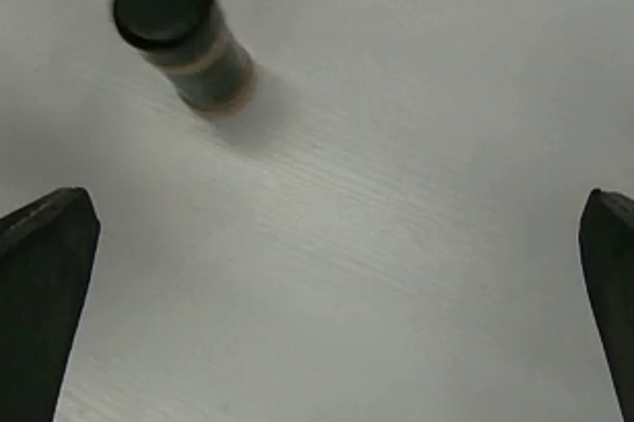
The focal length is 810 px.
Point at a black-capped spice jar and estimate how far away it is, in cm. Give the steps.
Location: (167, 15)
Endpoints: (146, 57), (223, 18)
Size in the image = sqrt((223 - 146)**2 + (57 - 18)**2) = 86 px
Physical size ~ 3.4 cm
Distance from the camera = focal length * physical size / size in the image = 810 * 3.4 / 86 = 32.0 cm
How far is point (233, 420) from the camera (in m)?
0.360
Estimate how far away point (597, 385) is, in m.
0.354
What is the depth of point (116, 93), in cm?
40.8
